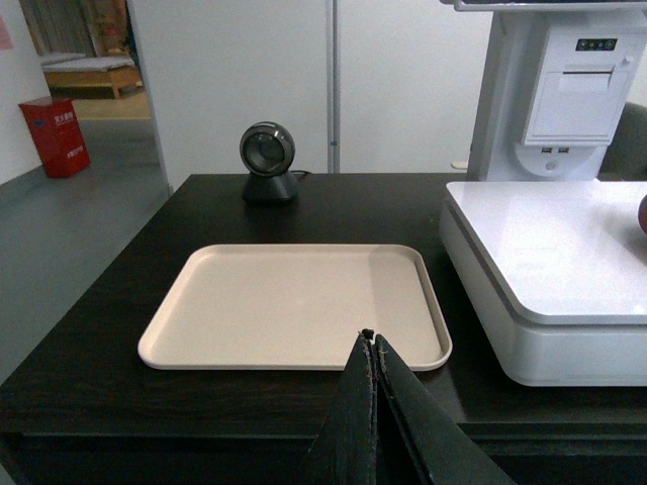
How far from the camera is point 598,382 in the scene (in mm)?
337

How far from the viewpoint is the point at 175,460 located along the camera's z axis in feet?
1.130

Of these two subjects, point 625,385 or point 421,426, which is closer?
point 421,426

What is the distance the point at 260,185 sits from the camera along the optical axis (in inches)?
27.51

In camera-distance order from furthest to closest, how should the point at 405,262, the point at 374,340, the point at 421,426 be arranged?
the point at 405,262 → the point at 374,340 → the point at 421,426

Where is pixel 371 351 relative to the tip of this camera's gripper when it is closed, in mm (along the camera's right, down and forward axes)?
(0, 0, -10)

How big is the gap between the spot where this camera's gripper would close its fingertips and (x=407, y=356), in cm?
30.5

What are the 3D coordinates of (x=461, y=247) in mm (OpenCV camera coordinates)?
(148, -5, 469)

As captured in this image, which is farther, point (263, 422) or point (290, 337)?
point (290, 337)

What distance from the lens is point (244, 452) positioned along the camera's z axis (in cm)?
33.8

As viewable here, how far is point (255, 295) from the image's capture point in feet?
1.577

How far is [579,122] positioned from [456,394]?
42.7 centimetres

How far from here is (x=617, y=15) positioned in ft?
1.622

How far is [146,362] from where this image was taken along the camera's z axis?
1.243ft

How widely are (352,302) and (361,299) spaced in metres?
0.012

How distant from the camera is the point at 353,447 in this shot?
0.214 ft

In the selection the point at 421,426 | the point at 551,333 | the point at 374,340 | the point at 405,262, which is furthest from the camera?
the point at 405,262

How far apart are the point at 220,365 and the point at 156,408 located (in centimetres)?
6.3

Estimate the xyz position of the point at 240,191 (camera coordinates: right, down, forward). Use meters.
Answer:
(-0.172, -0.111, 0.757)

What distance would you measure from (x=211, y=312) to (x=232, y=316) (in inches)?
1.00

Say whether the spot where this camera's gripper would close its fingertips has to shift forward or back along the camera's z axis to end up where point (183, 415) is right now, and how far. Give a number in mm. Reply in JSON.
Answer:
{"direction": "forward", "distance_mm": 239}

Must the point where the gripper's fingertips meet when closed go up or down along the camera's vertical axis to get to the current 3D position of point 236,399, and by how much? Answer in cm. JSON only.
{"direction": "down", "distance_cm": 10.7}

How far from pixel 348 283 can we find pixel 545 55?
379mm

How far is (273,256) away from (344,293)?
0.129m

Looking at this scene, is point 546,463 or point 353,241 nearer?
point 546,463

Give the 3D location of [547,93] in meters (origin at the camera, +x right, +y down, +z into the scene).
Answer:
(0.281, -0.207, 0.532)

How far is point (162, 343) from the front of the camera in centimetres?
41.0
